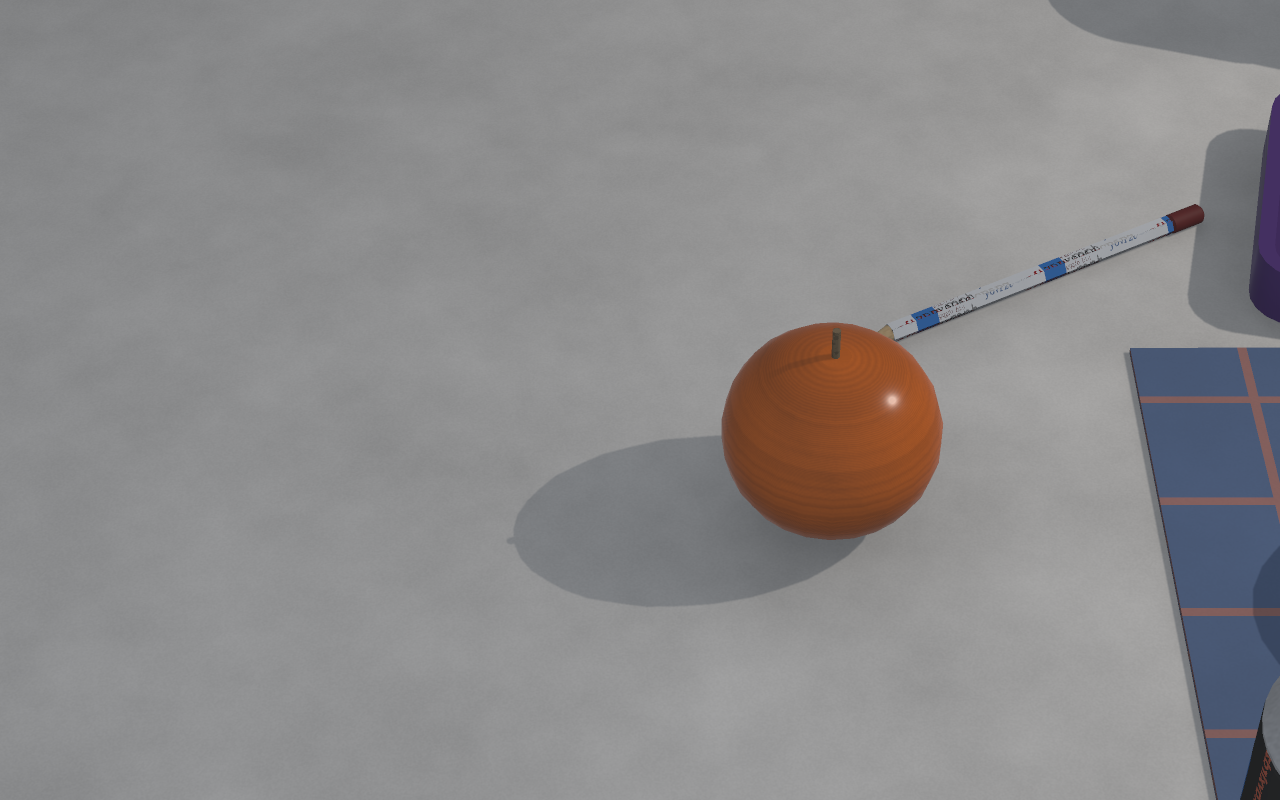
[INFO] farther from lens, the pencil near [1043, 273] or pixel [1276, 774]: pencil near [1043, 273]
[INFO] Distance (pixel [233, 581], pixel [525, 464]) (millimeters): 100
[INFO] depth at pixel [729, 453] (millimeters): 715
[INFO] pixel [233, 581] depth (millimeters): 725
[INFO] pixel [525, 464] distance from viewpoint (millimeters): 759
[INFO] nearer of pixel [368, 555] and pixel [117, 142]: pixel [368, 555]
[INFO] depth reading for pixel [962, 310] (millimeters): 802
